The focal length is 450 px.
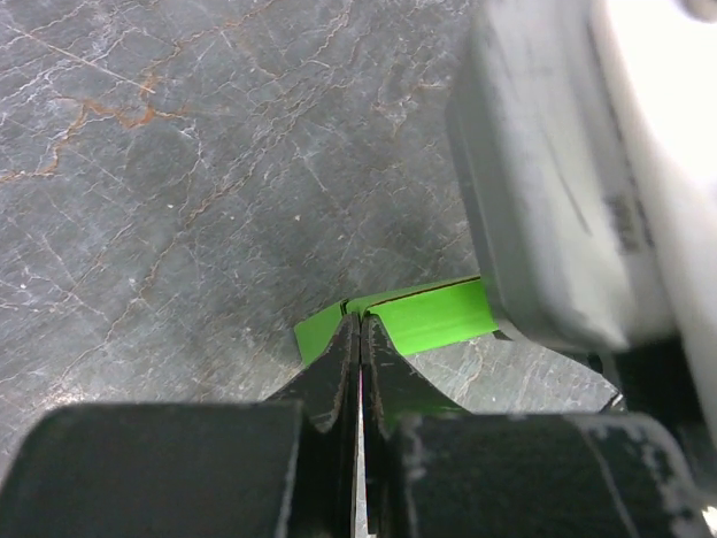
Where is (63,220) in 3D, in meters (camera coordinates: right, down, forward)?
(-0.130, -0.022, 0.200)

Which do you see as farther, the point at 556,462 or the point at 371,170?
the point at 371,170

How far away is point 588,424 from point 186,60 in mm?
251

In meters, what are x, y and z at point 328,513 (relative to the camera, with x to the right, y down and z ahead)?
(-0.004, 0.032, 0.058)

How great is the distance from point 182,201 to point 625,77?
0.211m

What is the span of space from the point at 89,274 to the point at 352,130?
15.4 cm

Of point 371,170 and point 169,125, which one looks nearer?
point 169,125

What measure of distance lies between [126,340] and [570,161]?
207 mm

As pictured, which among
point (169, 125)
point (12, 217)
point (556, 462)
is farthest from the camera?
point (169, 125)

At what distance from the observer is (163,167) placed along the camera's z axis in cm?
21.8

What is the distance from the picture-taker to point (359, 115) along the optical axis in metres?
0.263

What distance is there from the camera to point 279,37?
0.820ft

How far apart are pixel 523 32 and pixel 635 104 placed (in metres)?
0.014

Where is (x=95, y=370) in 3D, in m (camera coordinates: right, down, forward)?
(-0.115, 0.044, 0.198)

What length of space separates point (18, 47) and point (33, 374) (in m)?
0.143

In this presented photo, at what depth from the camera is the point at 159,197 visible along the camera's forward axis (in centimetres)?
21.6

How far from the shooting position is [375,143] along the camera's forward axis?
265 mm

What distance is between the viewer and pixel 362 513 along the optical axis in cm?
10.1

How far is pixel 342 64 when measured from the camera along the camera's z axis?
0.263m

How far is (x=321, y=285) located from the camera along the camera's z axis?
0.794ft

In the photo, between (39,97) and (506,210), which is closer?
(506,210)

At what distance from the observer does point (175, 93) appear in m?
0.224

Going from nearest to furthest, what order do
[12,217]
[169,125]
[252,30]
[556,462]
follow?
[556,462], [12,217], [169,125], [252,30]
